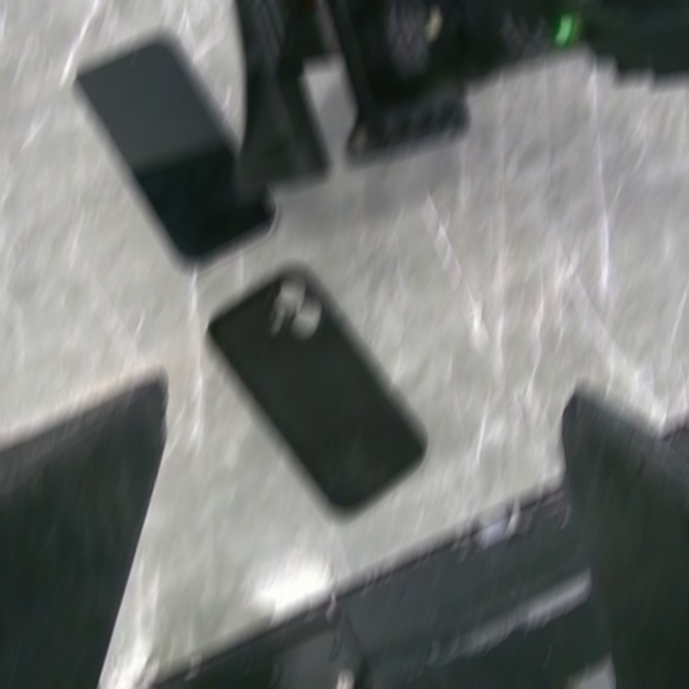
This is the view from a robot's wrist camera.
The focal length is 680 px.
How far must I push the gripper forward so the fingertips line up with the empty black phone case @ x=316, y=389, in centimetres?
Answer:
about 15.5 cm
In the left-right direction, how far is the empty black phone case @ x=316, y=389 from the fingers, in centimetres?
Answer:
left 4.2 cm
